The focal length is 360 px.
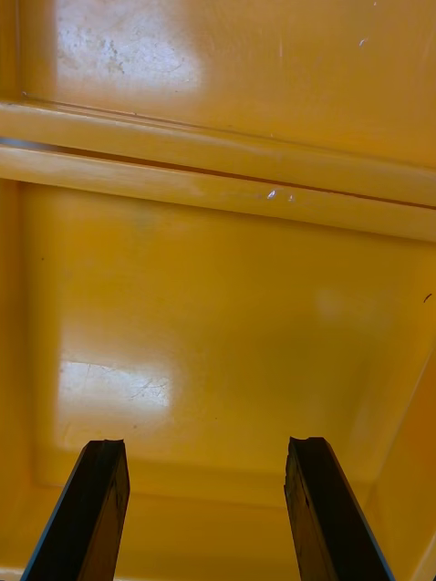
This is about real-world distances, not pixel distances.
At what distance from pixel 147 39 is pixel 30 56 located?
68 mm

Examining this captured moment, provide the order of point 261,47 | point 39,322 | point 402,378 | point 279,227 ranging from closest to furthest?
1. point 261,47
2. point 279,227
3. point 39,322
4. point 402,378

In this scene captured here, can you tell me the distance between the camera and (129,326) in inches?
10.28

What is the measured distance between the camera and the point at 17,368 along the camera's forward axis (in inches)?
10.38

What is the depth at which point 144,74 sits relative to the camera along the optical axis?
20.1 cm

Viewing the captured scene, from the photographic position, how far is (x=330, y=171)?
16.1 cm

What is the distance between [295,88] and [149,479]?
1.063 feet

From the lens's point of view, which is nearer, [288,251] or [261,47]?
[261,47]

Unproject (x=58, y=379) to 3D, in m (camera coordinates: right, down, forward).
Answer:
(-0.125, 0.070, 0.278)

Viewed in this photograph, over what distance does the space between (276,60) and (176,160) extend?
0.098 meters

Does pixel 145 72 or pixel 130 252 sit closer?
pixel 145 72

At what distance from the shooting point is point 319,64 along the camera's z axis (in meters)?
0.201

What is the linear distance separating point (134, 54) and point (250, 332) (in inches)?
7.54

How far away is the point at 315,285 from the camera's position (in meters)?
0.251

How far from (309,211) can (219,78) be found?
10.1 centimetres

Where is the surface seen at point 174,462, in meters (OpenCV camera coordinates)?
(-0.038, 0.149, 0.311)

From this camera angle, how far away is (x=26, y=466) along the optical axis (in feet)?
0.998

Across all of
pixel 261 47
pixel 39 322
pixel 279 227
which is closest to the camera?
pixel 261 47

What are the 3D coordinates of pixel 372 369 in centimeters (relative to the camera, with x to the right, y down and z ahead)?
(11.9, 6.1, 27.9)

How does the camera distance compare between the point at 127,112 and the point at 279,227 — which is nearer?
the point at 127,112

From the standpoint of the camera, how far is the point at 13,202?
0.222 metres

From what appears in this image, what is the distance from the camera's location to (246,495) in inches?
12.91

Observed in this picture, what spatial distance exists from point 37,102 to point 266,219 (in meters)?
0.155
